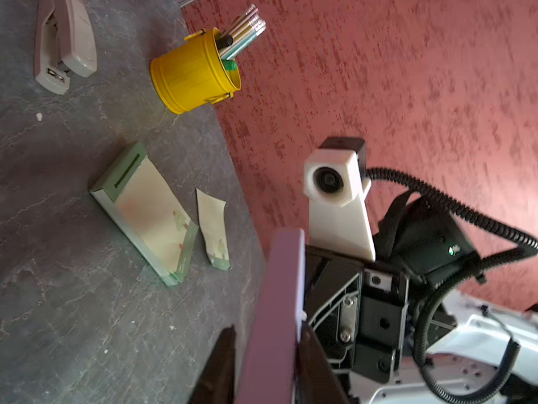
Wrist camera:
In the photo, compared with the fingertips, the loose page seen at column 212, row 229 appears higher.
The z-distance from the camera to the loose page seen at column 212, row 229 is 0.512 m.
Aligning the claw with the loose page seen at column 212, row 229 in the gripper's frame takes 0.092 m to the left and 0.227 m down.
